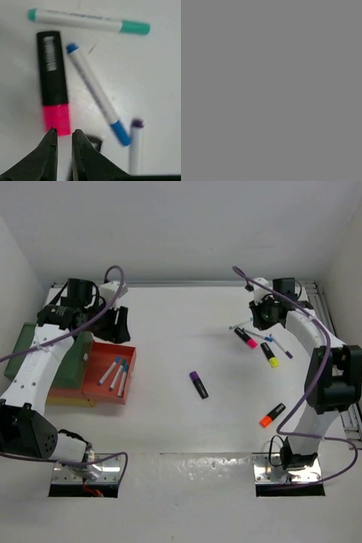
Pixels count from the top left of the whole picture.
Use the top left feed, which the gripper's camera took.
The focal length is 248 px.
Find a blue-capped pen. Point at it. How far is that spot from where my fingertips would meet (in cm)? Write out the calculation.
Where the fingertips would meet: pixel (64, 134), depth ~ 14.9 cm
Blue-capped pen: pixel (96, 92), depth ~ 25.7 cm
Forward = object depth - fingertip depth = 25.7 - 14.9 = 10.8 cm
Right of the fingertips ~ 3.1 cm
Down from the fingertips ~ -2.8 cm
Distance = sqrt(forward**2 + right**2 + down**2) = sqrt(10.8**2 + 3.1**2 + (-2.8)**2) = 11.6 cm
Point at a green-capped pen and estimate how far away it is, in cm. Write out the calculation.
Pixel: (87, 20)
Edge pixels: (28, 14), (149, 29)
Size in the image = sqrt((149 - 28)**2 + (29 - 14)**2) = 122 px
Physical size ~ 12.3 cm
Depth = focal length * physical size / size in the image = 248 * 12.3 / 122 = 25.0 cm
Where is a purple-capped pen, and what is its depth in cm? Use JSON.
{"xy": [134, 148], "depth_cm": 27.0}
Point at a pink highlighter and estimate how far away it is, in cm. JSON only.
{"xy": [53, 85], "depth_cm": 24.1}
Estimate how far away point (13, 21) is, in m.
0.243
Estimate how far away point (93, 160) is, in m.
0.095
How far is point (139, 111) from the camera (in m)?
0.269
